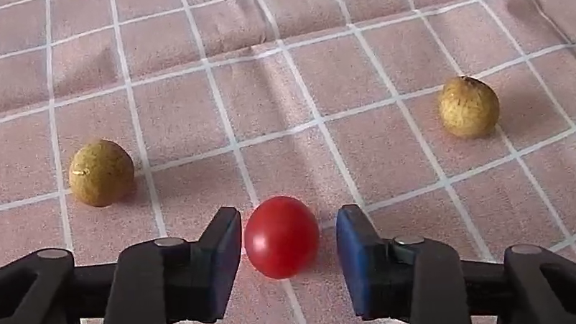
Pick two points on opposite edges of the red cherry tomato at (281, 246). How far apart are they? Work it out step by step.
Actual size ≈ 3.0 cm
Endpoints: (281, 195), (281, 279)
Size in pixels = 279 - 195 = 84 px
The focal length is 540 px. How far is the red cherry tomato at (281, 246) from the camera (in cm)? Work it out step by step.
Depth = focal length × actual size / size in pixels = 540 × 3.0 / 84 = 19.3 cm
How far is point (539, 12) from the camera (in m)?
0.286
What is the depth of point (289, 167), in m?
0.219
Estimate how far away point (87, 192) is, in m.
0.190
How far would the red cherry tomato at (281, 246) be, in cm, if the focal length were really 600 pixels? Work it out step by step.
Depth = focal length × actual size / size in pixels = 600 × 3.0 / 84 = 21.4 cm
